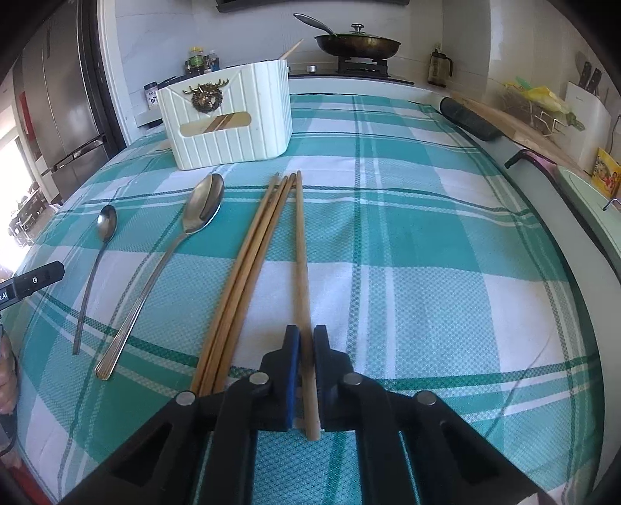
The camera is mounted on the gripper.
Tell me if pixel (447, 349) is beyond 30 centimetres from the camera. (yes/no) no
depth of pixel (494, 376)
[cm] 9.7 centimetres
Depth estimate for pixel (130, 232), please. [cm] 20.2 centimetres
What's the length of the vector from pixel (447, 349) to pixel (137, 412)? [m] 0.185 metres
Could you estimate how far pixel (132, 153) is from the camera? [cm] 40.6 centimetres
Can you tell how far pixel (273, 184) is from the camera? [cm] 22.1 centimetres
